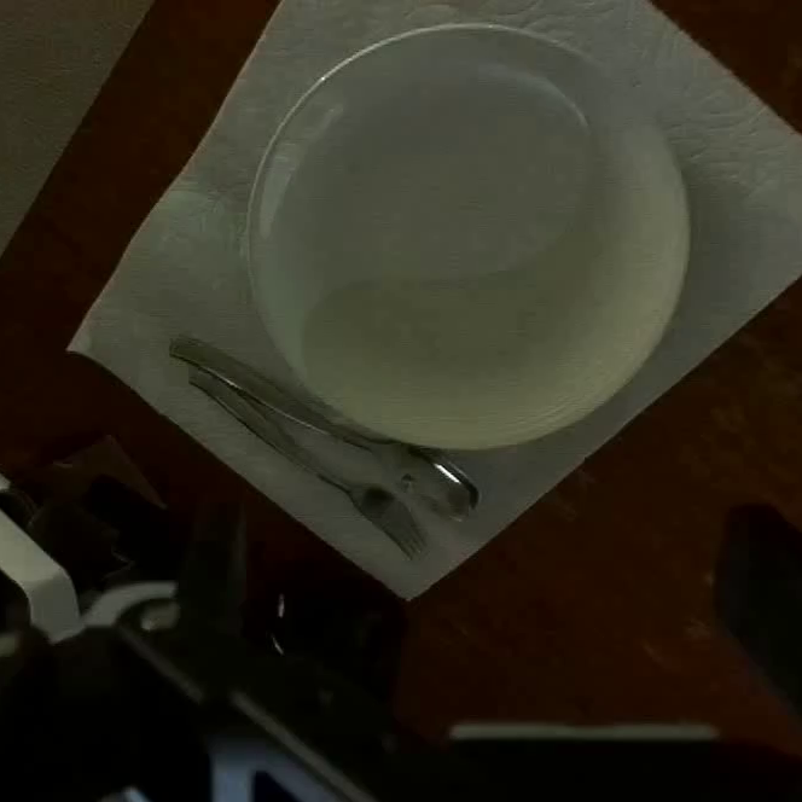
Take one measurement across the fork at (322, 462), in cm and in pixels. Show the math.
Physical span ≈ 17.3 cm
Edge pixels: (209, 373), (424, 544)
Span in the image = √((424 - 209)² + (544 - 373)²) = 275 px
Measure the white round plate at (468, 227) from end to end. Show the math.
Physical span ≈ 21.7 cm
Edge pixels: (293, 110), (639, 366)
Span in the image = √((639 - 293)² + (366 - 110)²) = 430 px
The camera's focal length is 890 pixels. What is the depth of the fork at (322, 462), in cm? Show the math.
Distance = focal length · physical span / span in the image = 890 · 17.3 / 275 = 56.0 cm
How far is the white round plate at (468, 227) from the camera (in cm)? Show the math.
Distance = focal length · physical span / span in the image = 890 · 21.7 / 430 = 44.9 cm
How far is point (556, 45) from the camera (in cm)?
39.6
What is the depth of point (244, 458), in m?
0.57
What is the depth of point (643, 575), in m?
0.55
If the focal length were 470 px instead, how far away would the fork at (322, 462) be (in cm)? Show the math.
Distance = focal length · physical span / span in the image = 470 · 17.3 / 275 = 29.6 cm
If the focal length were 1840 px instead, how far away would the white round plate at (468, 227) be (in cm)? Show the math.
Distance = focal length · physical span / span in the image = 1840 · 21.7 / 430 = 92.9 cm
